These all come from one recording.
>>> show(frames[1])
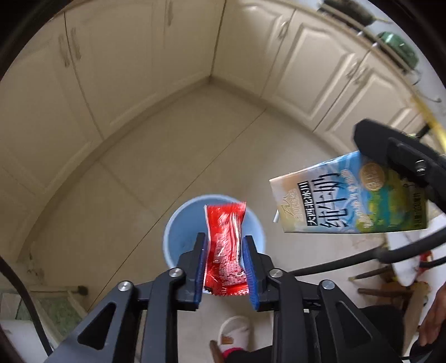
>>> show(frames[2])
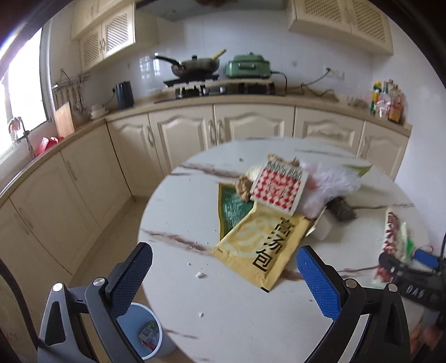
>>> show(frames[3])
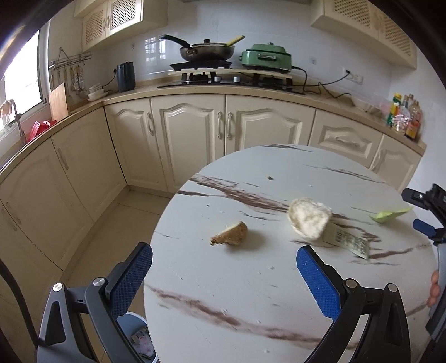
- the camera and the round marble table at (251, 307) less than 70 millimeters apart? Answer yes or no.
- No
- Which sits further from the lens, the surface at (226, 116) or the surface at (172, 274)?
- The surface at (226, 116)
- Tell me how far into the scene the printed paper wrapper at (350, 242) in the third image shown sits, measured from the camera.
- 236 millimeters
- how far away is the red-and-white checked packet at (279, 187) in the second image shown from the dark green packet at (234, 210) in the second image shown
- 72 millimeters
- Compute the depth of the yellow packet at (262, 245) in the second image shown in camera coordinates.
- 201 millimeters
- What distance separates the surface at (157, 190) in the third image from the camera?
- 1237 millimeters
